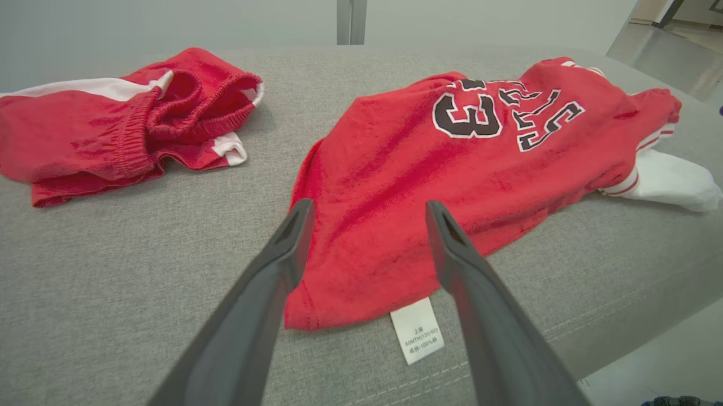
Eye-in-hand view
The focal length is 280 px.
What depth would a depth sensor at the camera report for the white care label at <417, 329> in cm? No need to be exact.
17 centimetres
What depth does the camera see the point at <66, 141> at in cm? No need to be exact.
19 centimetres
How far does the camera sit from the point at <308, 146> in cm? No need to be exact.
24 centimetres
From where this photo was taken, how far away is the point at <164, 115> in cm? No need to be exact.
20 centimetres
